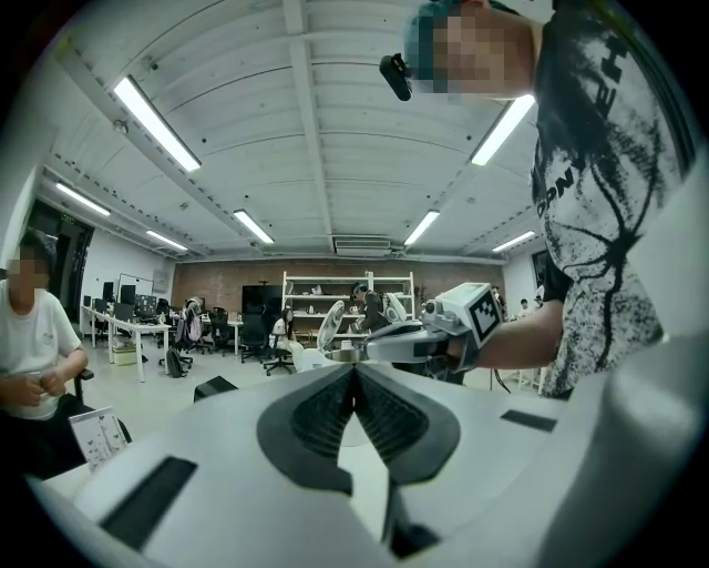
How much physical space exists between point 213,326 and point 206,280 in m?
1.68

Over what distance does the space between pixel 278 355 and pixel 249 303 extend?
1.82 m

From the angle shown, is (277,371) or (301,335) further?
(301,335)

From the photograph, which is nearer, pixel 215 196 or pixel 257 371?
pixel 215 196

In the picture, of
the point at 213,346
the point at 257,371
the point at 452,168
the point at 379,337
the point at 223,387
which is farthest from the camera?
the point at 213,346

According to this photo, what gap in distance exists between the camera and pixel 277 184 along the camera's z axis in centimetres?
215.2

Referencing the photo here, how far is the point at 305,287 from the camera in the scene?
404.9cm

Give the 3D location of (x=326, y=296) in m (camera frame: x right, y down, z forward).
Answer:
(-0.624, 0.356, 3.882)

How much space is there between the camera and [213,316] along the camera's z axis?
3124mm

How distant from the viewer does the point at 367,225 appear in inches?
135.95

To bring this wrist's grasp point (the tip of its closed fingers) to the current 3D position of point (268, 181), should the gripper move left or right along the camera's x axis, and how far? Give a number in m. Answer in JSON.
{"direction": "left", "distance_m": 1.221}

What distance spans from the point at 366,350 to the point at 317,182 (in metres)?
2.26

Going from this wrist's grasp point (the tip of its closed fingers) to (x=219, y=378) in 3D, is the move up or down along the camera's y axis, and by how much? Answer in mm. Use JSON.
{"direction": "down", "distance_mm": 267}

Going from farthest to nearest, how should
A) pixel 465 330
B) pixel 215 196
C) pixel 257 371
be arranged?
pixel 257 371 > pixel 215 196 > pixel 465 330

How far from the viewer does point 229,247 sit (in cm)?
405.8

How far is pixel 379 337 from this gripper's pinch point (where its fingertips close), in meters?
0.12

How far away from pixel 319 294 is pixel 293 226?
1.66 metres

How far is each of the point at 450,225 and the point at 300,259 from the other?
144.98 inches

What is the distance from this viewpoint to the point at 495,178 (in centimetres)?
178.9

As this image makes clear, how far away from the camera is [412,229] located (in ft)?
11.54

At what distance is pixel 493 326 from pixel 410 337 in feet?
0.39

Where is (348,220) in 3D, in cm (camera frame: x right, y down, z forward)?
(-8.9, -122.7, 322.8)

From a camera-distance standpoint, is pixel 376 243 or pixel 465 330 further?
pixel 376 243

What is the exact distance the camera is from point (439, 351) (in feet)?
0.66

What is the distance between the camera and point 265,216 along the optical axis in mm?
2937

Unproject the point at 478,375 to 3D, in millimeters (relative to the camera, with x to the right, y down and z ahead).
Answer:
(1991, 1497, 2092)

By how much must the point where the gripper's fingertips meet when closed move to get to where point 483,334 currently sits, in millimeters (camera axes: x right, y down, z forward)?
(163, 16, 72)
